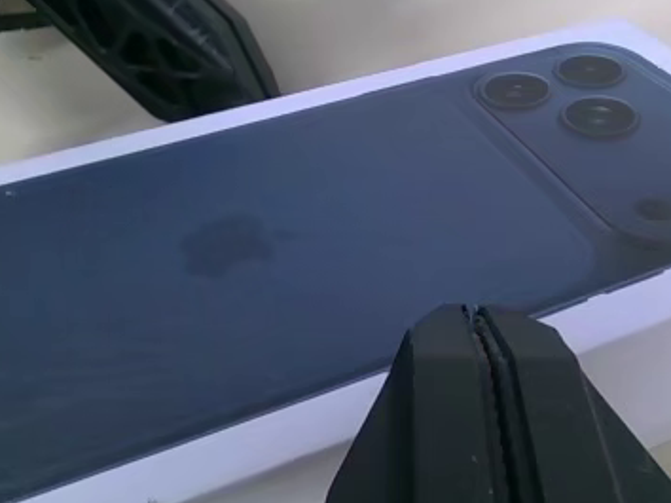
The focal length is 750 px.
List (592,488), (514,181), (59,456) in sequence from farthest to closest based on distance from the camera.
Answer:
(514,181) → (59,456) → (592,488)

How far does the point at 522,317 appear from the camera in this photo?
82 millimetres

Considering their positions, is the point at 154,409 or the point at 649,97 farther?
the point at 649,97

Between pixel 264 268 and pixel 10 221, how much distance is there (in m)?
0.048

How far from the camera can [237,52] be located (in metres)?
0.177

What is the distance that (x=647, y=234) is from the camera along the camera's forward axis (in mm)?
118

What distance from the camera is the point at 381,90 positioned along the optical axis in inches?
6.26

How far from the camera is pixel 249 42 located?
0.181 metres

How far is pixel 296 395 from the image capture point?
99mm

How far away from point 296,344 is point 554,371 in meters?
0.044

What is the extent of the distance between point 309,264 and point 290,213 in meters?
0.014

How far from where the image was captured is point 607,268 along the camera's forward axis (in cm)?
11.4

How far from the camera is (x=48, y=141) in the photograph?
177 millimetres

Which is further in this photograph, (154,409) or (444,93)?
(444,93)

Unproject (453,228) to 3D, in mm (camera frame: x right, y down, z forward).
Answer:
(20, -4, 125)

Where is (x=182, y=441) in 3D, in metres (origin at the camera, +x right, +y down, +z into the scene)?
(-0.019, 0.024, 0.096)

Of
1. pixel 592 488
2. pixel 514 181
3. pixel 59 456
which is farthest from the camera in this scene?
pixel 514 181

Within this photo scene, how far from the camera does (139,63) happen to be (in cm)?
17.6

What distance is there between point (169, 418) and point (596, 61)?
11.9 centimetres

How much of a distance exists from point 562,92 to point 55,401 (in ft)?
0.369

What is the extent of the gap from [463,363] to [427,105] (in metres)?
0.091

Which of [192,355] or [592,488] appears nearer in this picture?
[592,488]

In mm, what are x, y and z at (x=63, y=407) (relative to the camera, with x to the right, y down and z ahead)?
(-36, 21, 102)
